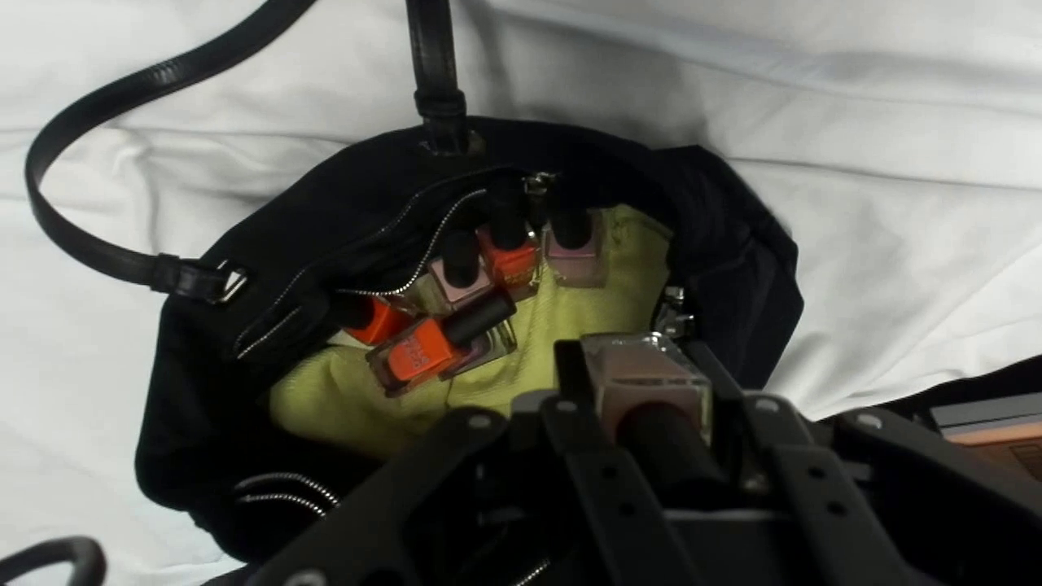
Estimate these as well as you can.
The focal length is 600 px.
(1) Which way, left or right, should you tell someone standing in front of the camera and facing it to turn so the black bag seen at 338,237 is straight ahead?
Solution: Right.
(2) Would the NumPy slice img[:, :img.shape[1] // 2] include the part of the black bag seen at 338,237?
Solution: Yes.
